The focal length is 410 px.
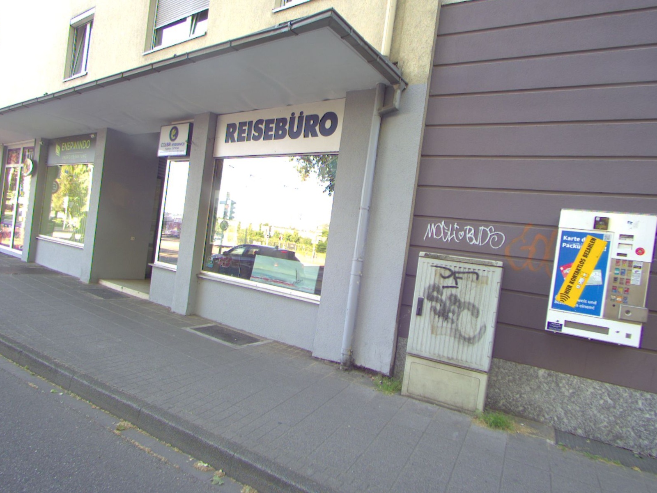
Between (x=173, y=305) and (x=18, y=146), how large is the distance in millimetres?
9092

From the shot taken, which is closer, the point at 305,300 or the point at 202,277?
the point at 305,300

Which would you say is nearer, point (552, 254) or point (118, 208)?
point (552, 254)

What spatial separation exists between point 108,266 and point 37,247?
3452 mm

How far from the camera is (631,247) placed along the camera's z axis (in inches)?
131

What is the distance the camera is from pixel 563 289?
350 cm

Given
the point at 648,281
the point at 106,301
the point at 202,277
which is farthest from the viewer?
the point at 106,301

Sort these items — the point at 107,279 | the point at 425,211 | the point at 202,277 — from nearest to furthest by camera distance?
the point at 425,211 < the point at 202,277 < the point at 107,279

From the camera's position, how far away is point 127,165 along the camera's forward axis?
8784mm

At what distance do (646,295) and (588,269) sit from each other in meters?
0.42

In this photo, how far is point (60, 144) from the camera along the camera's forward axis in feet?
32.9

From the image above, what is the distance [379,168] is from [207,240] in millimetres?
3311

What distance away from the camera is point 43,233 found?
10.6 meters

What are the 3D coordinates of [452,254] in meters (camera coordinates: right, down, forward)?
(1.27, 0.08, 4.18)

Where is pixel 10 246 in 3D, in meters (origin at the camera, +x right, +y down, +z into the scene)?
(-9.24, 0.00, 11.52)

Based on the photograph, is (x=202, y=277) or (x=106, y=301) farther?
(x=106, y=301)

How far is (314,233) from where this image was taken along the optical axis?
9.75 metres

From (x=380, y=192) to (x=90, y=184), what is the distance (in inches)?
271

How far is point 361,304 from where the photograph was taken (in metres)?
4.57

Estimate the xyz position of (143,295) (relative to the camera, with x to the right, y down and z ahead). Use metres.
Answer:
(-3.44, 0.87, 7.44)

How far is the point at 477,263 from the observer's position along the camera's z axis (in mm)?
3763

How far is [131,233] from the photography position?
899 cm

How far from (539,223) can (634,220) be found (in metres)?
0.71
